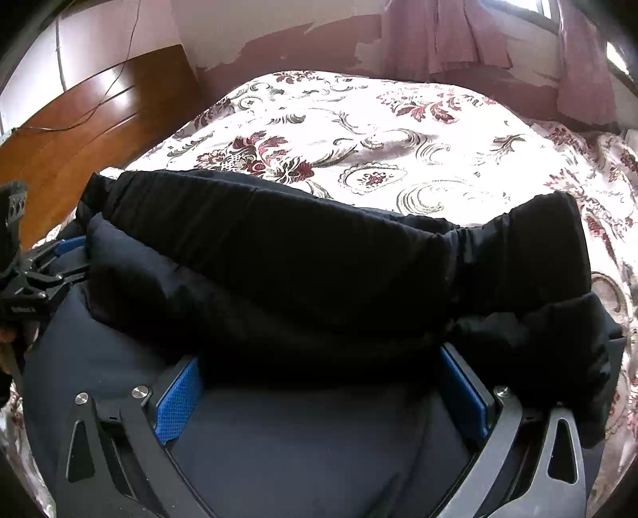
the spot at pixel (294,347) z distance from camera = 10.0 centimeters.
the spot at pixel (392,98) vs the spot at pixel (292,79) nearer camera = The spot at pixel (392,98).
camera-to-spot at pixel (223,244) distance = 10.4 centimeters.
